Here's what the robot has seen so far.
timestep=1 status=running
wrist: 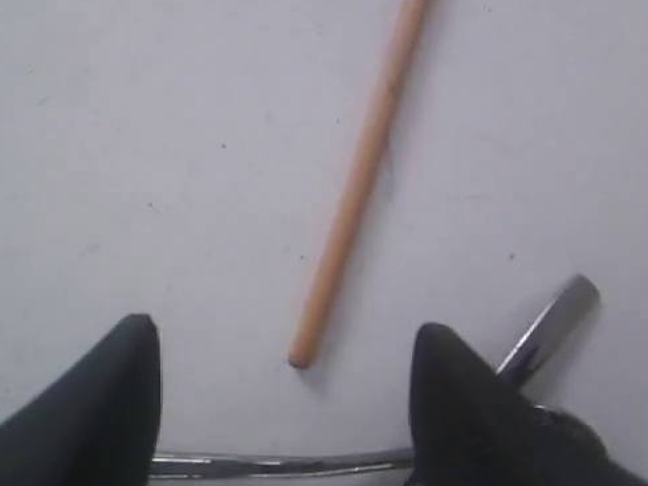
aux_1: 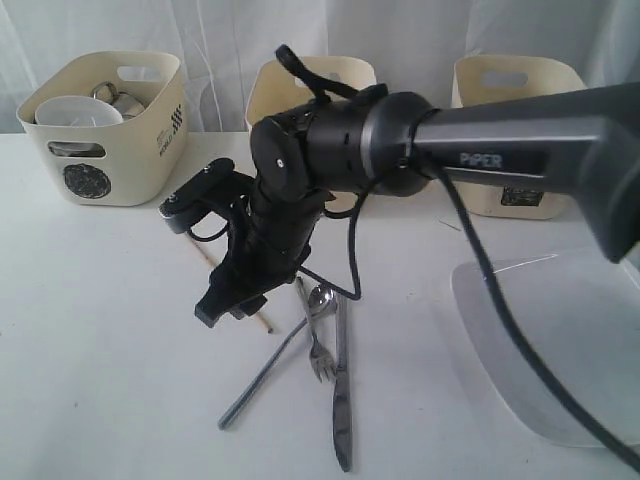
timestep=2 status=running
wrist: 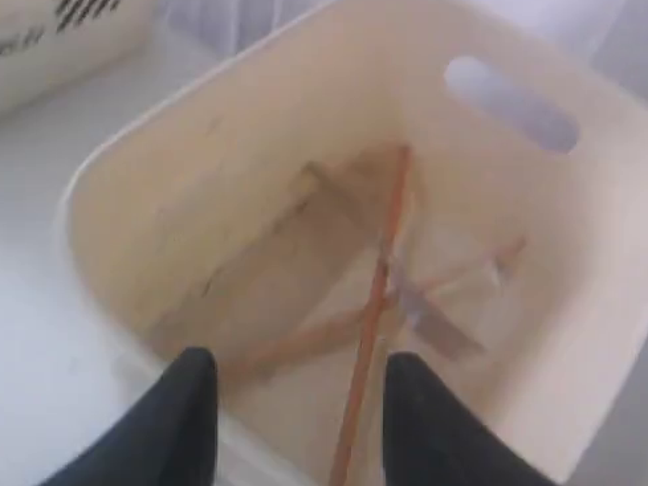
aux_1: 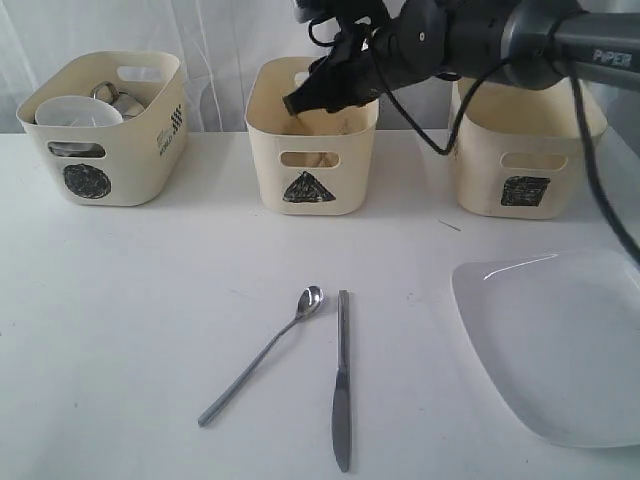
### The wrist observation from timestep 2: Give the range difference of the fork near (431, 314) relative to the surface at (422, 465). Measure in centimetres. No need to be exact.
31

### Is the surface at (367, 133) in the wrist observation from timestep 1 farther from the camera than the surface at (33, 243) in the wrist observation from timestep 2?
no

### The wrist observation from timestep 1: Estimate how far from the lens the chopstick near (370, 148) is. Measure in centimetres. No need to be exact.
19

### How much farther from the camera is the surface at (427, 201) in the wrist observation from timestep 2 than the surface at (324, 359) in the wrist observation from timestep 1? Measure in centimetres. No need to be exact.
24

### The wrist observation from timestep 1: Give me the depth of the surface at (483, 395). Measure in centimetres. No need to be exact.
10

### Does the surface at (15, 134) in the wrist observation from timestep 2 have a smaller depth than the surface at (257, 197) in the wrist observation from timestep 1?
no

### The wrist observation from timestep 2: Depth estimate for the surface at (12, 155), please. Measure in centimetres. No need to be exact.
38

